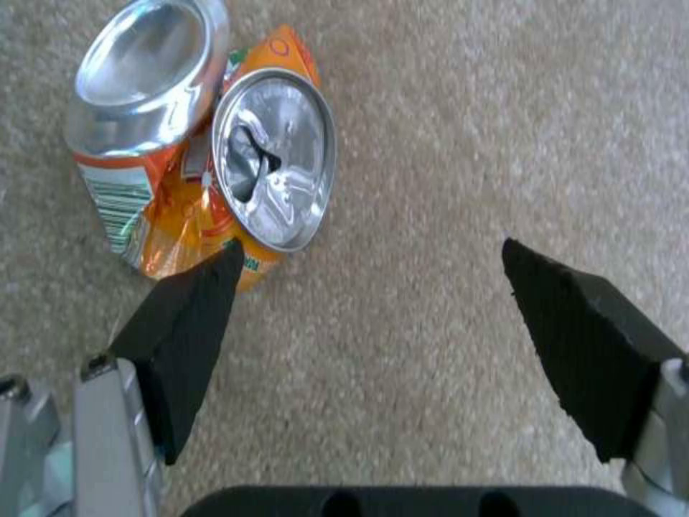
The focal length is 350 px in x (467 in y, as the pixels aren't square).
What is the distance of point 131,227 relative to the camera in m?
0.121

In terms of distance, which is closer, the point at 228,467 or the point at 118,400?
the point at 118,400

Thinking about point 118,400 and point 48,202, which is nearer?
point 118,400

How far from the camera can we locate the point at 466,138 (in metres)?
0.197

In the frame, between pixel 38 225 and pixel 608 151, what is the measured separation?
317mm

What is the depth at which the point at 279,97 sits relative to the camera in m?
0.133

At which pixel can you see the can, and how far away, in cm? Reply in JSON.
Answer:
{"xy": [202, 151], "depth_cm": 12.3}

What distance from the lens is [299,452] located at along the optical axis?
0.482 feet

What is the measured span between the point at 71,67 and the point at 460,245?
0.188 m

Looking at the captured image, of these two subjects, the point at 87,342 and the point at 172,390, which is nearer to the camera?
the point at 172,390

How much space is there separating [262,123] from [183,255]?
0.046 m

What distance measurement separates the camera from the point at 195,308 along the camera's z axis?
88mm

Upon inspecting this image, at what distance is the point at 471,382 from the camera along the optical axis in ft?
0.575

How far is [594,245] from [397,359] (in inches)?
5.75

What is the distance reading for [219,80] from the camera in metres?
0.125

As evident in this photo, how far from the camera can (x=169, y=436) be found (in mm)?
76

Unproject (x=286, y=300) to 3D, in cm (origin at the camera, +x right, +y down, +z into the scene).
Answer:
(-2.6, 1.4, 15.5)

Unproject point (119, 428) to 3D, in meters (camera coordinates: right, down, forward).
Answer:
(-0.040, 0.022, 0.061)
